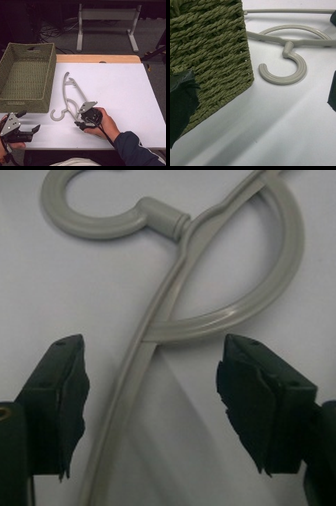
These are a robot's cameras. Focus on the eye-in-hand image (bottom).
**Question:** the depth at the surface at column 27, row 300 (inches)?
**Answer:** 5.3 in.

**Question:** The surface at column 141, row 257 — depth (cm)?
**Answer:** 15.5 cm.

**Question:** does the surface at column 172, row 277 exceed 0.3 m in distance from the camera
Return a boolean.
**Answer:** False

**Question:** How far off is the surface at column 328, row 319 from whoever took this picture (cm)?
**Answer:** 15.8 cm.

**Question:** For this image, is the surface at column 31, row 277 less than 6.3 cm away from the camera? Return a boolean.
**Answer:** False

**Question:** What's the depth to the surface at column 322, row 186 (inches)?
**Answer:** 7.8 in.

